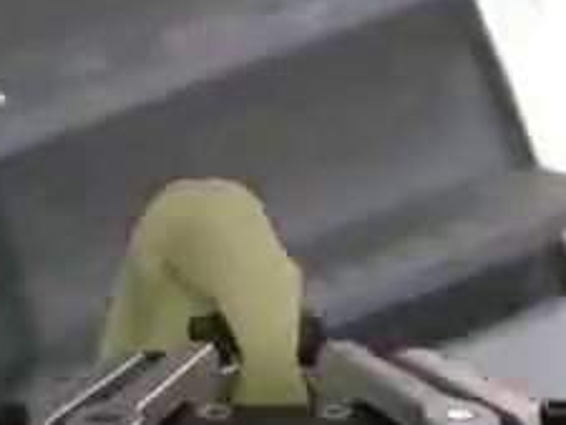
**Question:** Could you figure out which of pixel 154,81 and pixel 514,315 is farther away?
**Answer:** pixel 514,315

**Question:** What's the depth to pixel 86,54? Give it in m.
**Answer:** about 1.4 metres

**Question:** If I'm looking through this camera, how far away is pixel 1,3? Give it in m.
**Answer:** about 1.4 metres

